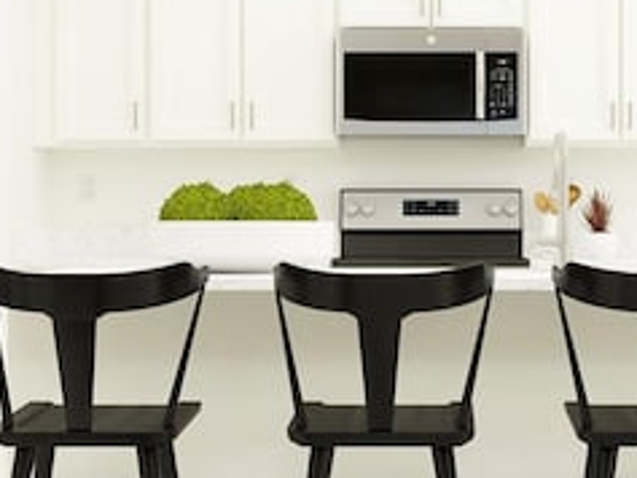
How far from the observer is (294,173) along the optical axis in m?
5.82

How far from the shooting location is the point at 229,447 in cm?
351

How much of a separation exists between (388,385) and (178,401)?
581mm

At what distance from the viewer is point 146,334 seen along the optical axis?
11.6 feet

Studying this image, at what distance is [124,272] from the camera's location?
117 inches

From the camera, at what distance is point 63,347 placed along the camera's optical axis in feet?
9.79

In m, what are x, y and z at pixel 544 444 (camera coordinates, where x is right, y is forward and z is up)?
(0.57, 3.44, -0.52)

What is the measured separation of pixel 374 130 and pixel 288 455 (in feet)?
7.25

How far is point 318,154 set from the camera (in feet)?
19.0

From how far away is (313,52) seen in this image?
5512 mm

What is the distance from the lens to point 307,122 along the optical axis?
18.1 ft

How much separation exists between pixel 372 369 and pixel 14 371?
112 cm

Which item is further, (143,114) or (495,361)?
(143,114)

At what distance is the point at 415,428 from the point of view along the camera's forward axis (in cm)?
295

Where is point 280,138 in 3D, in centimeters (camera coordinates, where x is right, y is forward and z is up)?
(-15, 554, 40)

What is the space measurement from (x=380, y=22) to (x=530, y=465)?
8.13ft

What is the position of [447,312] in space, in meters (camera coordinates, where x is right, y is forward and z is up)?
(0.33, 3.47, -0.19)

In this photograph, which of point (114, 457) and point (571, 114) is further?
point (571, 114)

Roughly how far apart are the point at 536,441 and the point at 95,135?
2.75 meters

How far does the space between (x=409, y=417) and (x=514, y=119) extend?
8.39 ft
